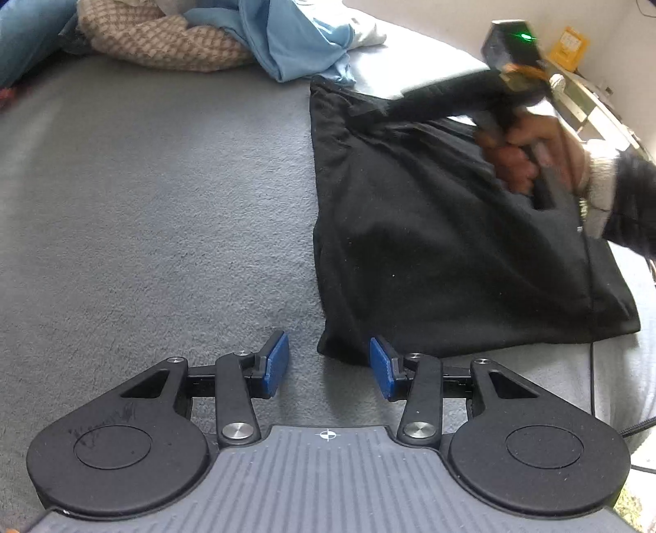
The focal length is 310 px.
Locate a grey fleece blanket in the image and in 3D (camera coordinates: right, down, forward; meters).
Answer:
[156, 213], at (-0.105, -0.032, 0.164)

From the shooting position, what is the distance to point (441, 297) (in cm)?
18.7

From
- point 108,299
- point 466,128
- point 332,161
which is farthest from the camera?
point 466,128

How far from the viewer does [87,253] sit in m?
0.140

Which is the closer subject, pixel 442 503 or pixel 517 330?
pixel 442 503

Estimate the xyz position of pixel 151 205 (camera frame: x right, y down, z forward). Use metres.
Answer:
(-0.110, -0.038, 0.166)

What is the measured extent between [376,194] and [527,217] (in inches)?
6.53

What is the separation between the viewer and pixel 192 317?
14.2cm

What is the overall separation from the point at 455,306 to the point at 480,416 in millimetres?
133

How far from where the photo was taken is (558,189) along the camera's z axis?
207mm

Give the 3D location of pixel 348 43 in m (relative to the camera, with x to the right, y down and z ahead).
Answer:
(0.026, -0.286, 0.319)

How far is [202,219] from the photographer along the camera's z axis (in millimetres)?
171

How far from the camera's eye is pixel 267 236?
176 millimetres

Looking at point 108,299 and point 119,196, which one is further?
point 119,196

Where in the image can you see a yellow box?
[567,44]

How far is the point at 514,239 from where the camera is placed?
0.770 ft

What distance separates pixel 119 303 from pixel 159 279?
0.086ft

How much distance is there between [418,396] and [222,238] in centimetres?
13.6

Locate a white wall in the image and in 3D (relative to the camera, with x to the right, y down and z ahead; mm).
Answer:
[471, 24], at (703, -1188, 1031)

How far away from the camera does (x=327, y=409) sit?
0.457 ft

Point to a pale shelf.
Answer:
(594, 107)
